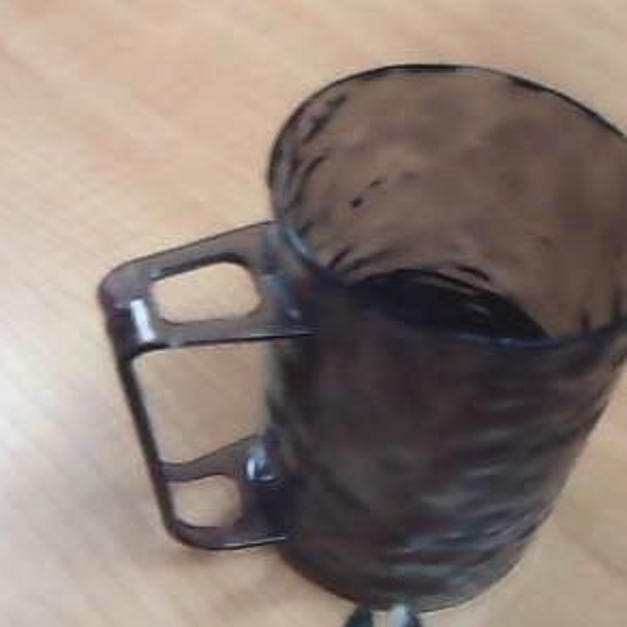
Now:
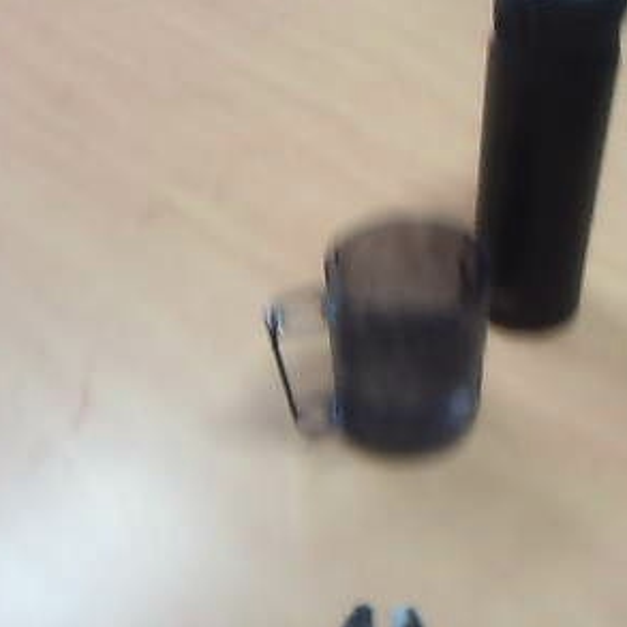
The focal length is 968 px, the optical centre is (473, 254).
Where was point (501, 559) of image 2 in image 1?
out of view
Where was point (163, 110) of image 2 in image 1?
out of view
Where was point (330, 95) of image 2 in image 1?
out of view
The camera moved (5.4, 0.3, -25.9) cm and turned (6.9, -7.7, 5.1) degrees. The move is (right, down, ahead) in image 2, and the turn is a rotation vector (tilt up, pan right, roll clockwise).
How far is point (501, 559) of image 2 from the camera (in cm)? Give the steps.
In image 1: out of view, so can't triangulate
Depth: about 42.5 cm
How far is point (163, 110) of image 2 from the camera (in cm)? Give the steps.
In image 1: out of view, so can't triangulate
Depth: about 71.3 cm
